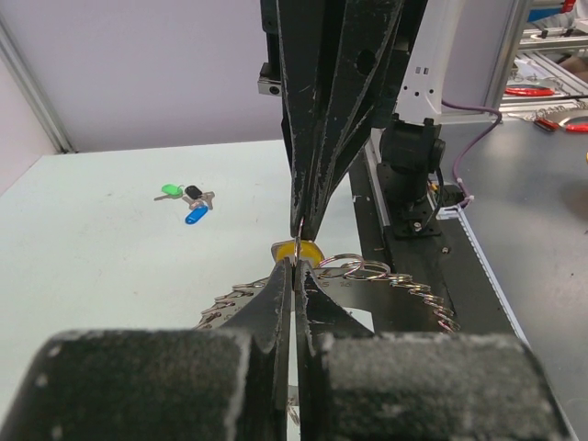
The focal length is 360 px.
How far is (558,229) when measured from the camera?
0.53 m

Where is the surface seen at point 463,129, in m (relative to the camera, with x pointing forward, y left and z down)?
(0.772, -0.360, -0.204)

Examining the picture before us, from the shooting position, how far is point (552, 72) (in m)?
0.96

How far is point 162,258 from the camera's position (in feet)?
1.82

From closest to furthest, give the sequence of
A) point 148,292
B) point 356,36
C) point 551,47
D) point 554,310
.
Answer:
point 356,36
point 554,310
point 148,292
point 551,47

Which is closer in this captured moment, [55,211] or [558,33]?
[55,211]

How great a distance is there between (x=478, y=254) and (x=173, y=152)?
643 mm

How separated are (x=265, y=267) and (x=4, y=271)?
0.42m

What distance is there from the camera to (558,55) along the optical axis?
1.14m

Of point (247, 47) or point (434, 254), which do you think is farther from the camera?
point (247, 47)

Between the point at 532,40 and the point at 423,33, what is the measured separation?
0.97 m

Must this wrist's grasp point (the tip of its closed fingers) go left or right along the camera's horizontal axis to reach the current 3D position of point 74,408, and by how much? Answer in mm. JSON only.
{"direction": "left", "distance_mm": 17}

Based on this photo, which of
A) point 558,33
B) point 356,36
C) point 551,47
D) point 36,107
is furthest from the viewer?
point 558,33

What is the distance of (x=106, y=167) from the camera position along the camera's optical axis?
77.4 cm

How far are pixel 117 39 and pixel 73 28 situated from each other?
8.5cm

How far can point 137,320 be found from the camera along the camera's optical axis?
47.1 cm

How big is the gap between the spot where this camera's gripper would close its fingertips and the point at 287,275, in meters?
0.03

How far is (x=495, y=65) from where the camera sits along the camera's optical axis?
0.74 metres

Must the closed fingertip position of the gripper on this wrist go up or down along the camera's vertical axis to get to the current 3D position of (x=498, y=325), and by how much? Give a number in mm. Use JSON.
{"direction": "down", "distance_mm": 103}

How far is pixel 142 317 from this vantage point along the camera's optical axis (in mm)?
473

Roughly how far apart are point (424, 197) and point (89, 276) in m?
0.54

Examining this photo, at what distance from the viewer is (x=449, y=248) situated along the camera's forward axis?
0.52 metres

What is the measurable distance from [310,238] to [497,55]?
2.563 ft

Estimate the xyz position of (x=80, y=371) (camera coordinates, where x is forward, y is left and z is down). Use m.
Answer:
(0.032, 0.020, 0.013)

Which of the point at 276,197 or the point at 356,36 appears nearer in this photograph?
the point at 356,36

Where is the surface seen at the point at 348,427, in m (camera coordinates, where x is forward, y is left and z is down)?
(0.030, -0.004, 0.017)

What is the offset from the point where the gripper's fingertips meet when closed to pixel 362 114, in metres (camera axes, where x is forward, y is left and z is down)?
(0.034, -0.035, -0.073)
